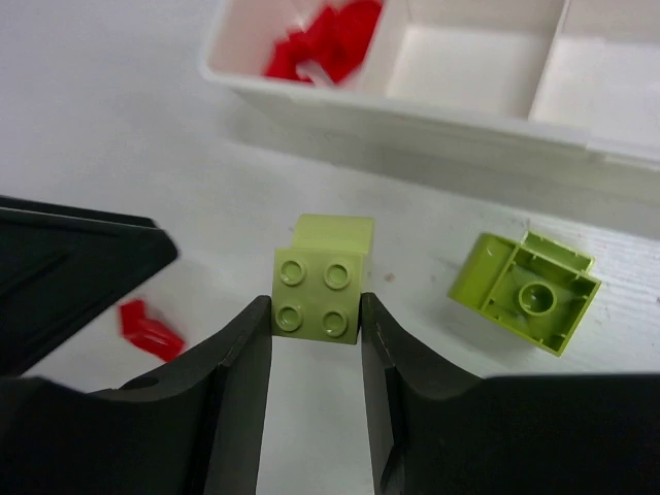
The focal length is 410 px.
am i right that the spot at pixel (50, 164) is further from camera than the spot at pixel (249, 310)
Yes.
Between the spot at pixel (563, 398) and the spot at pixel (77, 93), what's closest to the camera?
The spot at pixel (563, 398).
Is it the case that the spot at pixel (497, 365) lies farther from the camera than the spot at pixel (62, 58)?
No.
